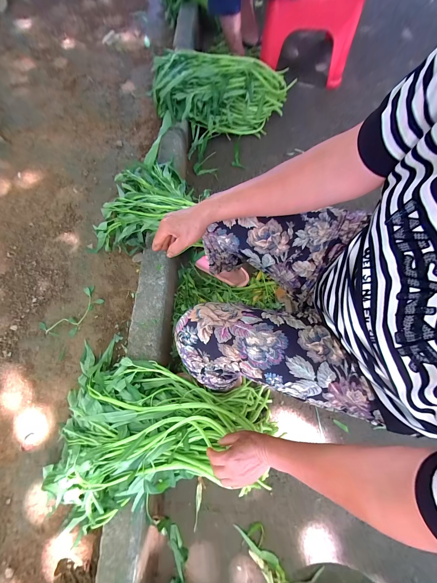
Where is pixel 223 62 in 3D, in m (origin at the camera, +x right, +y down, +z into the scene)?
(0.019, -0.847, 0.863)

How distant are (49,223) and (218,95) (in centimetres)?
83.3

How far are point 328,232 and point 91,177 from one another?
0.974 m

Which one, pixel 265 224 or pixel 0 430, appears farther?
pixel 0 430

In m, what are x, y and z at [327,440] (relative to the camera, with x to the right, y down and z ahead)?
(0.309, 0.423, 0.664)

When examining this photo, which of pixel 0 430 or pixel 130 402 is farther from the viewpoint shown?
pixel 0 430

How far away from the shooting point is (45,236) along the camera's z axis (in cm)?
90.8

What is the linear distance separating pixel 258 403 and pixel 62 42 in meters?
1.904

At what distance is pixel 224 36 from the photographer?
1188 mm

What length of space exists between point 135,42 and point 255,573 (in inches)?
84.91

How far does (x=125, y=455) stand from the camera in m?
0.482

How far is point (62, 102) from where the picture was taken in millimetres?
1096

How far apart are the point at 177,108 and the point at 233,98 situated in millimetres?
231

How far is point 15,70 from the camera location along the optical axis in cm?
116.8

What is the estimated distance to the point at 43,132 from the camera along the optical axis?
106.2cm

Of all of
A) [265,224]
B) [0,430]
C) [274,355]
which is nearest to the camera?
[274,355]

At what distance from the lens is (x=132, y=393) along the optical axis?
1.832 ft

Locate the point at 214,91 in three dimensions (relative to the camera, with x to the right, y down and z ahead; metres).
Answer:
(-0.014, -0.773, 0.902)

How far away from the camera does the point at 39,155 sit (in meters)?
1.033

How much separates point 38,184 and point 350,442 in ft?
4.770

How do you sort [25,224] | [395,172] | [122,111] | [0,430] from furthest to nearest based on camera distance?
1. [122,111]
2. [25,224]
3. [0,430]
4. [395,172]

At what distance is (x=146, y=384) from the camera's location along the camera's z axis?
1.922 feet
